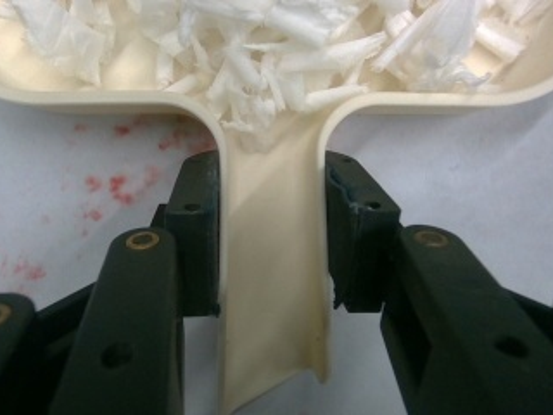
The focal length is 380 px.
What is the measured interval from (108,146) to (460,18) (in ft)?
0.325

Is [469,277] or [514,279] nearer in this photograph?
[469,277]

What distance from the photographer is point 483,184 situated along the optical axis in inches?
4.58

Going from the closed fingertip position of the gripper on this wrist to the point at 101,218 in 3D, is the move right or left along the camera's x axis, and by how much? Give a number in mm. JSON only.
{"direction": "left", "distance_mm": 46}

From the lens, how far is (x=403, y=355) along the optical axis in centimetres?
7.3

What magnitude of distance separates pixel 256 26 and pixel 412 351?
81 millimetres

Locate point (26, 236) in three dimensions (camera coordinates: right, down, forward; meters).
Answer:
(-0.070, 0.008, 0.100)

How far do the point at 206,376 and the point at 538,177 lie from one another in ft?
0.369

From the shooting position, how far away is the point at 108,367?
0.157 feet

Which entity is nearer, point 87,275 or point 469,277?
point 469,277

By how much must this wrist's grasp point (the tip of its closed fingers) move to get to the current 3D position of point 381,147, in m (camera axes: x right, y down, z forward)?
(0.034, -0.013, 0.004)

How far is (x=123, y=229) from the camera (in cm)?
10.3

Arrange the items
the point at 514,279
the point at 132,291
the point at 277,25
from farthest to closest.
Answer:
the point at 514,279, the point at 277,25, the point at 132,291

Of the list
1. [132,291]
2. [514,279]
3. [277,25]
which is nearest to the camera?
[132,291]

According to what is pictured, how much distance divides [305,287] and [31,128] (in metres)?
0.087

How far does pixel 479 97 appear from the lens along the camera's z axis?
98 mm

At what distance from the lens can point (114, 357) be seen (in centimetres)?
5.0

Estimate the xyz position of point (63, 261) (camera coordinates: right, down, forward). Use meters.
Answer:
(-0.060, 0.015, 0.101)

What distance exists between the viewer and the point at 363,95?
0.096 meters

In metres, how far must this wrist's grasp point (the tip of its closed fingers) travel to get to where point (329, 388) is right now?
0.059

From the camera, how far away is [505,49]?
0.359 feet

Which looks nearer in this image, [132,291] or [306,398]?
[132,291]

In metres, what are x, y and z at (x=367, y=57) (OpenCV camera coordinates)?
(0.023, -0.039, 0.100)

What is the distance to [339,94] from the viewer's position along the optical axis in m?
0.100

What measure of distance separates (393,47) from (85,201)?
92 mm

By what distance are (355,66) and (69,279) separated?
97mm

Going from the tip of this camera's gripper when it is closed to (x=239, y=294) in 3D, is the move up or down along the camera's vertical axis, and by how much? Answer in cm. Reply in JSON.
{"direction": "down", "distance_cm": 2.7}
